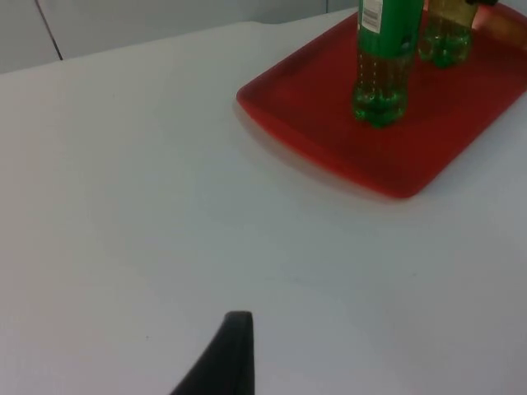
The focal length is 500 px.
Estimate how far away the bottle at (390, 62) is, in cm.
50.9
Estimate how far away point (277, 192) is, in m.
0.53
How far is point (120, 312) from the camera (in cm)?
44.7
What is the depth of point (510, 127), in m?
0.57
